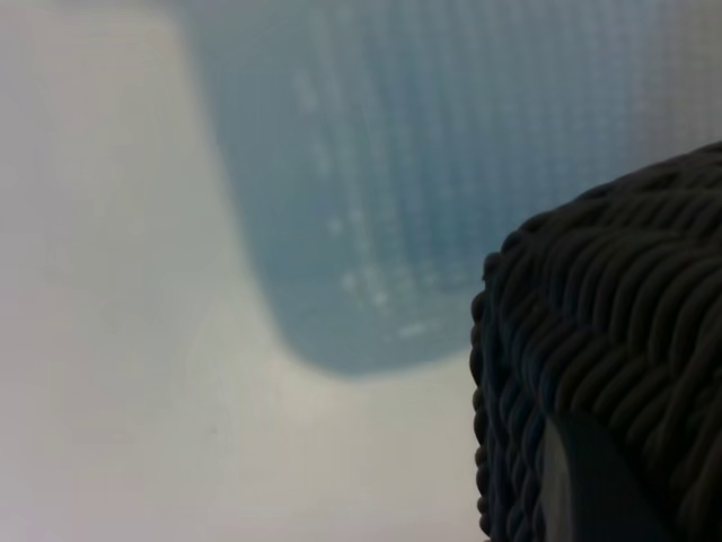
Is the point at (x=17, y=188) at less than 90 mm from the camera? No.
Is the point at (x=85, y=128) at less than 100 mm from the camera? No.
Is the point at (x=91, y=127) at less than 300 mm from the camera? Yes.
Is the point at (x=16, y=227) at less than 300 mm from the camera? Yes.
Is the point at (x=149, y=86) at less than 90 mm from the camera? No.
